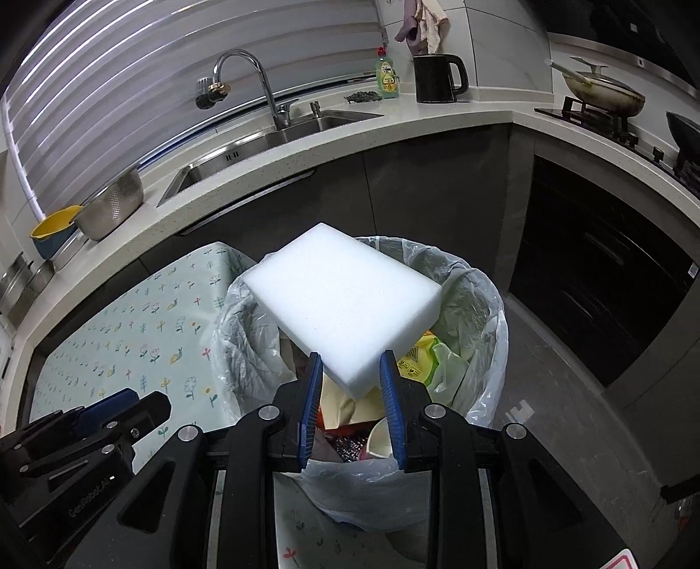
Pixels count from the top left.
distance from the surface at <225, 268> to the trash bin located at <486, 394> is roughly 34.0cm
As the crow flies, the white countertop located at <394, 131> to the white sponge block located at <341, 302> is 49.5cm.
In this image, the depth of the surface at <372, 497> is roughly 13.7cm.
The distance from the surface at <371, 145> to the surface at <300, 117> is 51.8cm.
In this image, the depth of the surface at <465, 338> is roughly 26.7cm.
